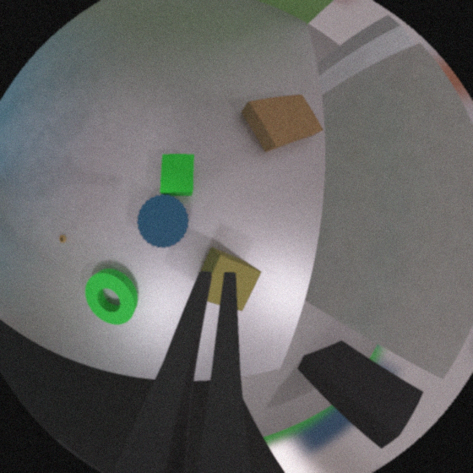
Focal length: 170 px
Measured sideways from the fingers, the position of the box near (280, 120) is 6.6 cm right.
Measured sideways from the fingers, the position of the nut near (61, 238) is 21.7 cm left.
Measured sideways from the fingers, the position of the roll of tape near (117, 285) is 12.5 cm left.
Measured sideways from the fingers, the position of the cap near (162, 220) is 6.6 cm left.
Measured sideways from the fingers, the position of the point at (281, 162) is 7.1 cm right.
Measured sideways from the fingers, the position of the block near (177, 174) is 5.1 cm left.
